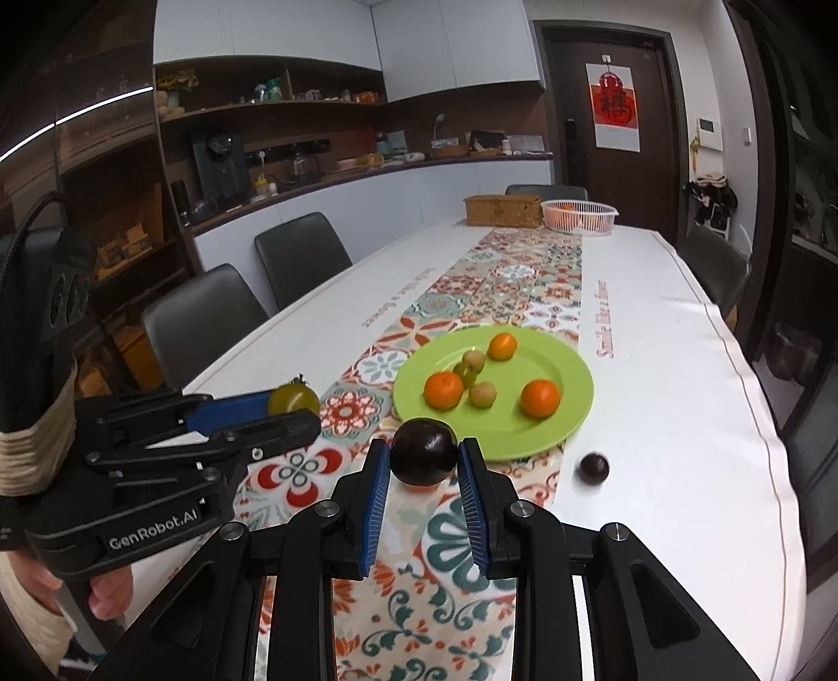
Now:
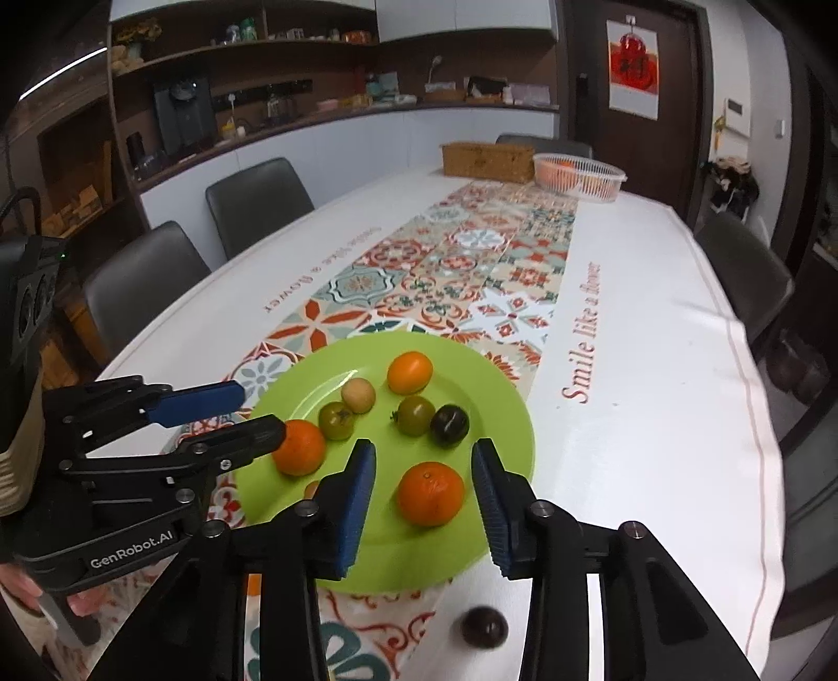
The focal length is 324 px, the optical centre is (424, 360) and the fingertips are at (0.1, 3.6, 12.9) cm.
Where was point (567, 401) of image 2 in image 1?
[602, 357]
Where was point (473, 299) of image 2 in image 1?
[524, 309]
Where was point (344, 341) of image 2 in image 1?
[443, 338]
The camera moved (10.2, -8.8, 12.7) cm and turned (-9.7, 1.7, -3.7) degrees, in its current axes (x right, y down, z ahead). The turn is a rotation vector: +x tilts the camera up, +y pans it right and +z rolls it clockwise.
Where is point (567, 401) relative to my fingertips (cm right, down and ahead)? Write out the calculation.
Same point in image 1: (602, 357)
Lens distortion: significant, but it mostly cancels in the depth
Without the rotation = (602, 357) rotated by (9.7, -1.7, 3.7) degrees = (593, 313)
Disparity in y = 313 − 401 = -88 px
Pixels from centre = 313 − 360 = -47 px
Depth = (focal length × move down − pixels from centre × move ahead) / disparity = (324 × (-8.8) − (-47) × 12.7) / (-88) = (-2851.2 − (-596.9)) / (-88) = -2254.3 / (-88) = 25.6 cm
Right of the camera ≈ 12.2 cm
Down from the camera ≈ 3.5 cm
Offset = (right, down, depth) − fingertips = (12.2, 3.5, 25.6) − (0.1, 3.6, 12.9) = (12.1, -0.1, 12.7) cm
Between the fingers? no
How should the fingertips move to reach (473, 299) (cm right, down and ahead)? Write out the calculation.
Same point in image 1: (524, 309)
Lens distortion: too large to triangulate
Depth by eye ≈ 36.5 cm
Right of the camera ≈ 5.6 cm
Down from the camera ≈ -7.0 cm
Offset = (right, down, depth) − fingertips = (5.6, -7.0, 36.5) − (0.1, 3.6, 12.9) = (5.5, -10.6, 23.6) cm
Between the fingers? no
